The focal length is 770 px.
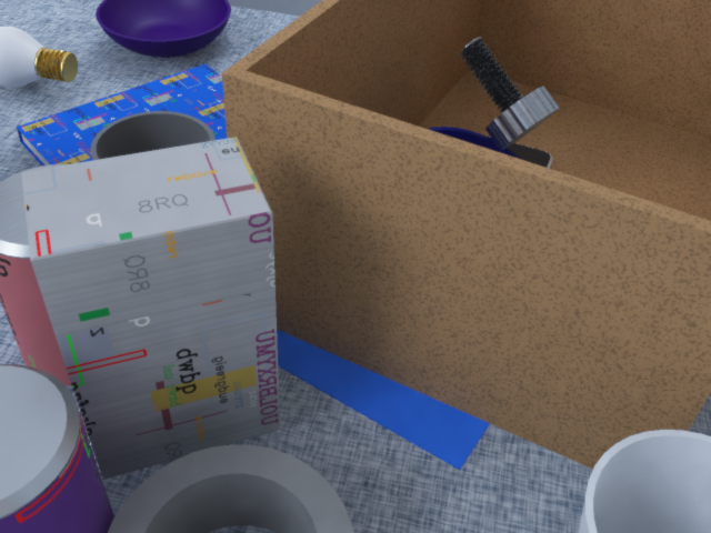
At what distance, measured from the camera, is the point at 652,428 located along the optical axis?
0.38 metres

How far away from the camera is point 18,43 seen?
0.64 metres

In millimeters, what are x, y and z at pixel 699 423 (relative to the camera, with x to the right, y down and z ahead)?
(199, 91, 444)

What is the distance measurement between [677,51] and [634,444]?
425 millimetres

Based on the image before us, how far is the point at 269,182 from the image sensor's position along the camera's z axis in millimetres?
403

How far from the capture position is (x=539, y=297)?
0.36m

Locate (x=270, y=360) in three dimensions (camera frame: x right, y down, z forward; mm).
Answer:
(-42, 47, 384)

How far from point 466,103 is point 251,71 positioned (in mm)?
340

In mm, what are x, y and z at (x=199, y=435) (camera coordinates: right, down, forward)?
(-82, 89, 404)

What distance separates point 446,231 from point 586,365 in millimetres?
95

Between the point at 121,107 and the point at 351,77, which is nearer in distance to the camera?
the point at 351,77

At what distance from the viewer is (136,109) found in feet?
2.06

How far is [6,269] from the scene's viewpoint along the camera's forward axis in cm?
37.5

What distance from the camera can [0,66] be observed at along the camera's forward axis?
2.104 ft

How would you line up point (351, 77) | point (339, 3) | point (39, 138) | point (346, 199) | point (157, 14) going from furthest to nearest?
1. point (157, 14)
2. point (39, 138)
3. point (351, 77)
4. point (339, 3)
5. point (346, 199)

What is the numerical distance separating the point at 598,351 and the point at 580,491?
9.1cm

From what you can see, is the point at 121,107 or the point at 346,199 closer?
the point at 346,199

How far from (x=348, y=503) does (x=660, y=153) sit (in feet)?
1.36

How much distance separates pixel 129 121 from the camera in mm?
472

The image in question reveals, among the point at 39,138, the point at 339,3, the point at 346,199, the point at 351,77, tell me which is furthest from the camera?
the point at 39,138

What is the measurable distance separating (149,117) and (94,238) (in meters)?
0.19

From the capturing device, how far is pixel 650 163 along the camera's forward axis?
2.059 feet

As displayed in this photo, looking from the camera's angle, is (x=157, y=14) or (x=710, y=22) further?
(x=157, y=14)
